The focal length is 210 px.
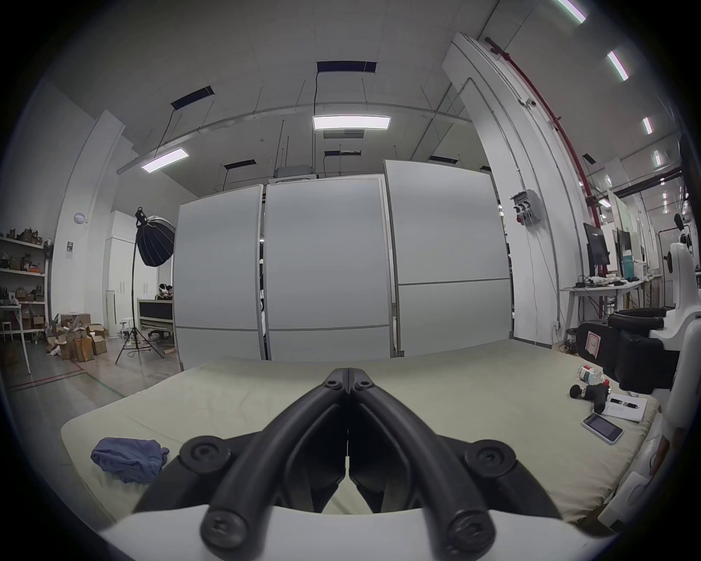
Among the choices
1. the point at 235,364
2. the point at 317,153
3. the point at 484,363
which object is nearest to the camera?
the point at 484,363

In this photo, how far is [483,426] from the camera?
1.334ft

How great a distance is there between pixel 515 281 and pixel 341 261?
7.482ft

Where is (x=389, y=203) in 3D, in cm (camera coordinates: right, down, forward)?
(32.0, -63.9, 161.3)

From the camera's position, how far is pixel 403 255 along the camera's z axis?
1580 mm

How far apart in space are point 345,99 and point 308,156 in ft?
9.407

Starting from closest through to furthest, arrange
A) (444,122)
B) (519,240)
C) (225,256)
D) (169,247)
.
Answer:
1. (225,256)
2. (519,240)
3. (169,247)
4. (444,122)

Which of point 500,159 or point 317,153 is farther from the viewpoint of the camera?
point 317,153

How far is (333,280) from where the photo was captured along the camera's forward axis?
61.34 inches

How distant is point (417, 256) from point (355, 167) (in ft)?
22.907

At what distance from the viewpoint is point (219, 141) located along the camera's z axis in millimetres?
4482

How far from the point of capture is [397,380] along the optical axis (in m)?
0.816

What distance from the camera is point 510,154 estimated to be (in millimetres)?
1853

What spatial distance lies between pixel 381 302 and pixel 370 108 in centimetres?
390.9

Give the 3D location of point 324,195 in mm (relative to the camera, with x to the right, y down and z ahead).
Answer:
(-215, -709, 1601)

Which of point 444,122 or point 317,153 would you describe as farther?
point 317,153

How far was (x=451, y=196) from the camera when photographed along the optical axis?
1635 millimetres

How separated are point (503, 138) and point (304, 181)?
2.741 meters

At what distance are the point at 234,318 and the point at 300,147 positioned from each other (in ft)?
20.407

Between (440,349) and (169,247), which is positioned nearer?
(440,349)

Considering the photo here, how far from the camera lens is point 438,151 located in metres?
5.780

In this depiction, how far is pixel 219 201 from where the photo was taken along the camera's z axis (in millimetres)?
1552

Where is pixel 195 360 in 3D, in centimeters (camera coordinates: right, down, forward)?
(-141.0, 71.9, 145.9)
